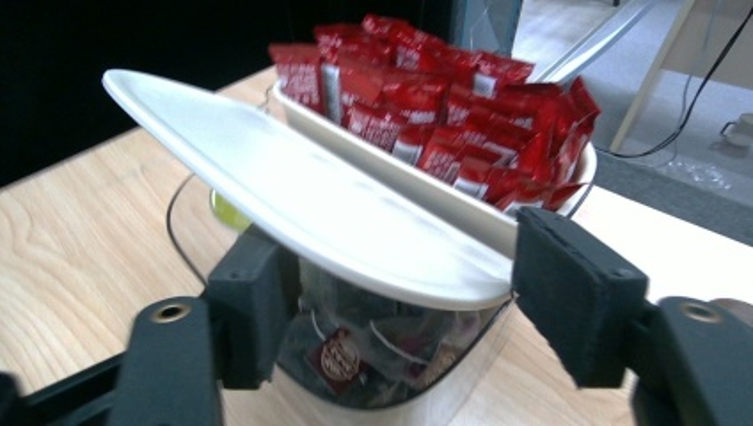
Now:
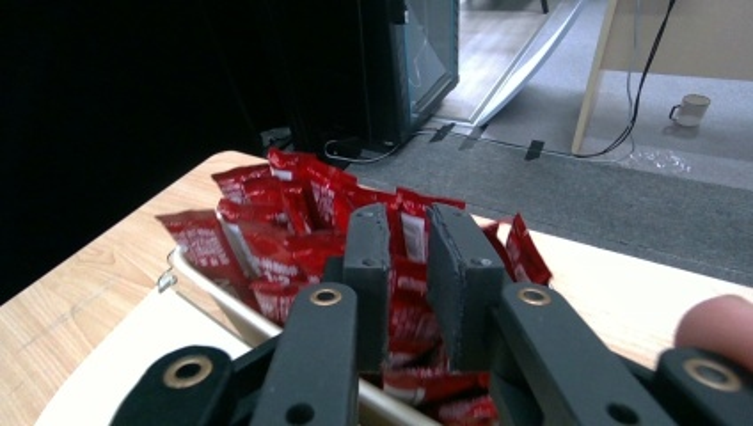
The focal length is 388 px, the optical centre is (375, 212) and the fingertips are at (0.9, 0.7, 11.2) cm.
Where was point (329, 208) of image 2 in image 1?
[412, 68]
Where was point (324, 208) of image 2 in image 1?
[406, 68]
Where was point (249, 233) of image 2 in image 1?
[345, 71]
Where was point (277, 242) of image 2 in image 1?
[371, 77]
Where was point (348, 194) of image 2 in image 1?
[434, 55]
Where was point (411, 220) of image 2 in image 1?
[483, 80]
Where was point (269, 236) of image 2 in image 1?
[363, 73]
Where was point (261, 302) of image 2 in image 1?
[352, 124]
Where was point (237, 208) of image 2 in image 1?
[336, 51]
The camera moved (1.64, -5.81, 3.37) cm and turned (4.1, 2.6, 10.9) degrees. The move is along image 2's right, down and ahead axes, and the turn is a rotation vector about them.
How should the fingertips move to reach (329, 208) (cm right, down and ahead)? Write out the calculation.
Match in image 1: (412, 68)
Lens distortion: small
Without the rotation = (412, 68) rotated by (-4.1, -2.6, -10.9) degrees = (369, 96)
Parallax in y = 96 - 208 = -112 px
Pixels from centre = 96 - 212 = -116 px
Depth = (focal length * move down - pixels from centre * move ahead) / parallax = (388 * (-5.81) - (-116) * 3.37) / (-112) = (-2254.28 - (-390.92)) / (-112) = -1863.36 / (-112) = 16.6 cm
Right of the camera = (x - centre x) * depth / focal length = (329 - 375) * 16.6 / 388 = -2.0 cm
Down from the camera = (y - centre y) * depth / focal length = (208 - 212) * 16.6 / 388 = -0.2 cm
From the fingertips = (right, down, depth) - fingertips = (-2.0, -0.2, 16.6) - (0.9, 0.7, 11.2) = (-2.9, -0.9, 5.4) cm
Would the fingertips close on that exact spot? no
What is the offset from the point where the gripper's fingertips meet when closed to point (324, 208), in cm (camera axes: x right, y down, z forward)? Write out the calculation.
Match in image 1: (406, 68)
Lens distortion: small
Without the rotation = (406, 68) rotated by (-4.1, -2.6, -10.9) degrees = (363, 97)
Parallax in y = 97 - 208 = -111 px
Pixels from centre = 97 - 212 = -115 px
Depth = (focal length * move down - pixels from centre * move ahead) / parallax = (388 * (-5.81) - (-115) * 3.37) / (-111) = (-2254.28 - (-387.55)) / (-111) = -1866.73 / (-111) = 16.8 cm
Right of the camera = (x - centre x) * depth / focal length = (324 - 375) * 16.8 / 388 = -2.2 cm
Down from the camera = (y - centre y) * depth / focal length = (208 - 212) * 16.8 / 388 = -0.2 cm
From the fingertips = (right, down, depth) - fingertips = (-2.2, -0.2, 16.8) - (0.9, 0.7, 11.2) = (-3.1, -0.9, 5.6) cm
Would the fingertips close on that exact spot? no
